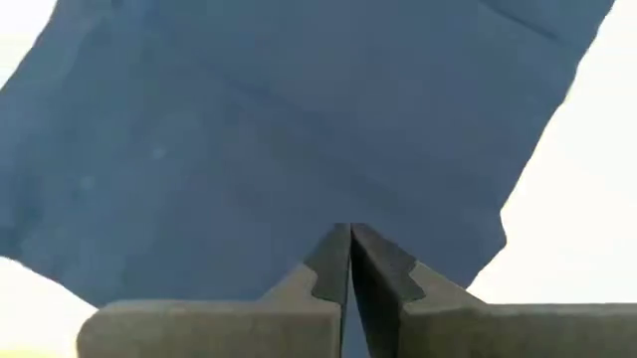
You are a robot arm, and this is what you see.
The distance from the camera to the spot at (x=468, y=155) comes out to 0.164 m.
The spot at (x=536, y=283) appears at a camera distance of 0.163 m.
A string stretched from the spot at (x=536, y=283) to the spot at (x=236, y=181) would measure 0.160 m.
